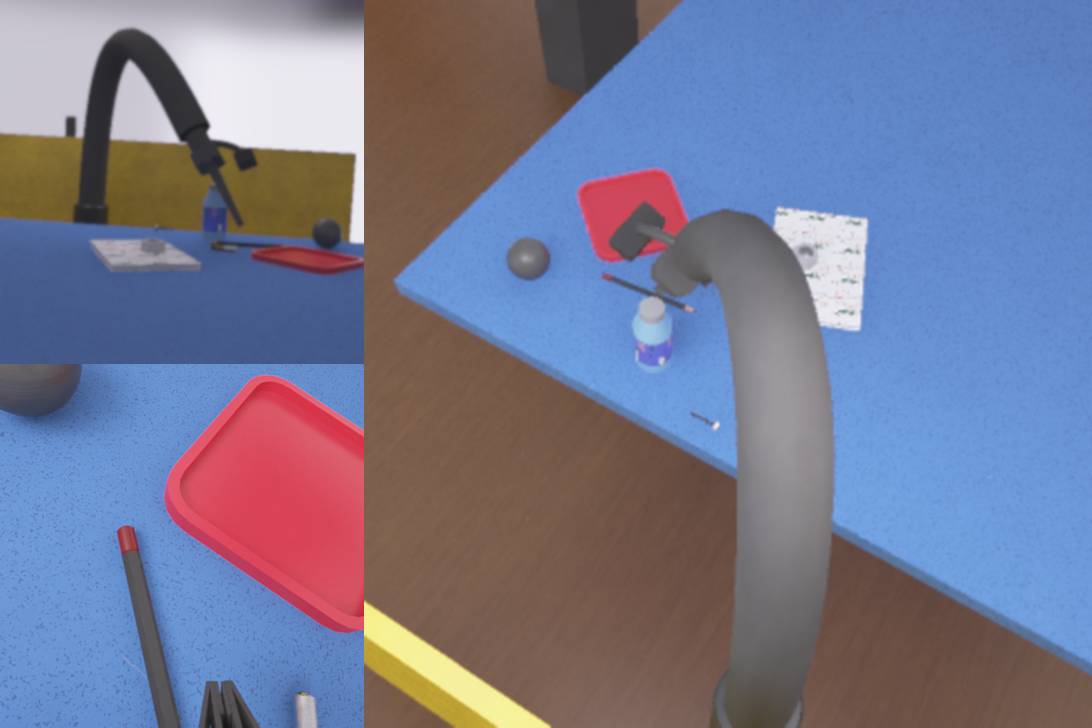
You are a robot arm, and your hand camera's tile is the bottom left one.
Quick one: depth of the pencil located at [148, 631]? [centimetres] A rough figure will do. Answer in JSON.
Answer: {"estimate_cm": 13}
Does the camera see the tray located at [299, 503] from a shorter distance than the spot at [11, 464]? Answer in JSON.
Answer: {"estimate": false}
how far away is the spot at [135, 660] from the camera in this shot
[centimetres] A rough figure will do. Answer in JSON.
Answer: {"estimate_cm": 14}
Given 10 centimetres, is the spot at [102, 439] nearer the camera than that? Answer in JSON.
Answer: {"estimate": false}
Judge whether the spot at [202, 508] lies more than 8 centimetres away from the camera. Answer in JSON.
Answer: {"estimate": true}
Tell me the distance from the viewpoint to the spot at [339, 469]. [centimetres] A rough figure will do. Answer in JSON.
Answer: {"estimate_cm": 21}
